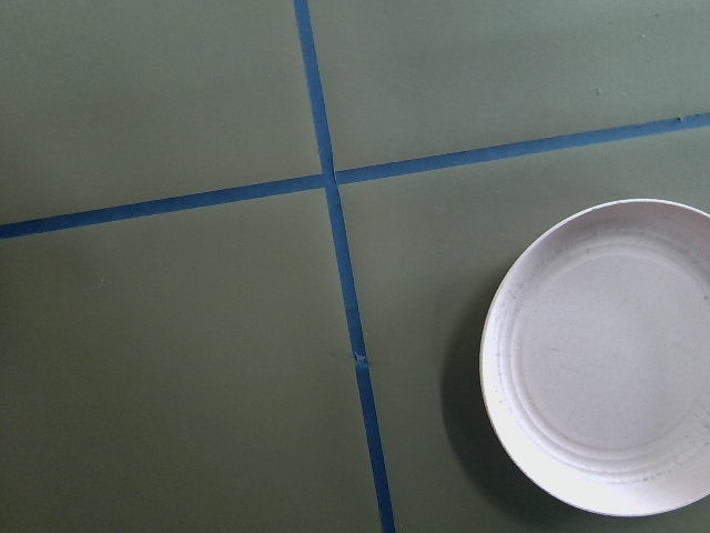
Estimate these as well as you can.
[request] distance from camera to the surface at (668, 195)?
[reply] Approx. 390mm
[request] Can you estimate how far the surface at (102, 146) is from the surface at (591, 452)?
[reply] Approx. 420mm
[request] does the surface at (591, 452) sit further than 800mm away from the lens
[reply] Nope
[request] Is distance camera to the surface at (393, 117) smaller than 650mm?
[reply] Yep
